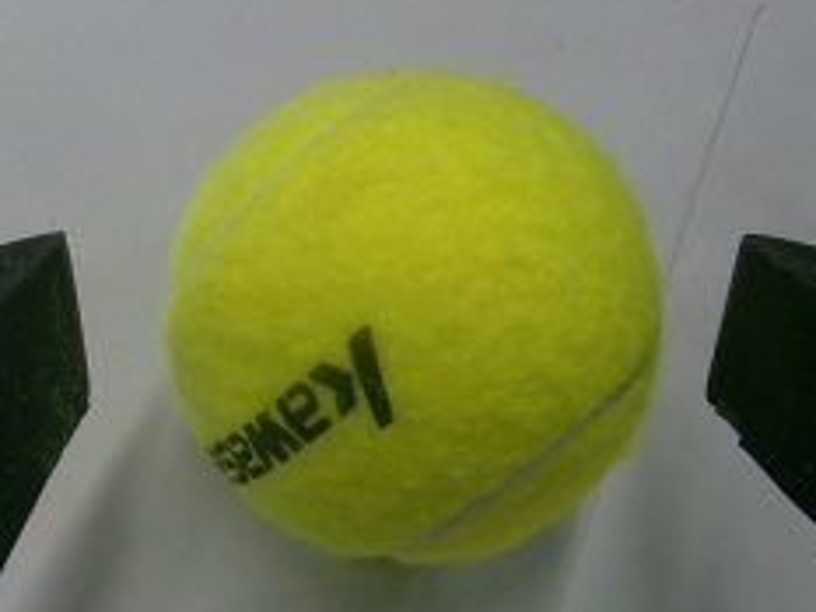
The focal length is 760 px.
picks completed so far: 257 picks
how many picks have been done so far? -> 257 picks
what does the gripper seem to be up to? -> it looks like it's lined up to grab a tennis ball.
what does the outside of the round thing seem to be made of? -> fuzzy felt
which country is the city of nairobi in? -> kenya
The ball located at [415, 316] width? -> The ball located at [415, 316]: about 5.8 cm.
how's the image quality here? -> a bit soft and grainy, with dull lighting
